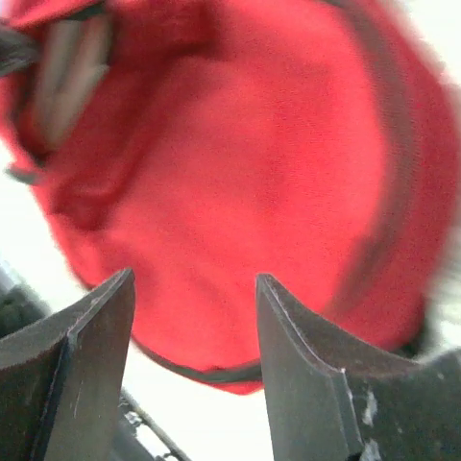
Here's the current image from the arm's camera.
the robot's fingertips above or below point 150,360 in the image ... Above
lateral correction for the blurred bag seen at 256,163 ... Right
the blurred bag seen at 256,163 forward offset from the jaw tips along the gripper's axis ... 13 centimeters
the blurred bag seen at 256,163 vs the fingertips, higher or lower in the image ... Higher
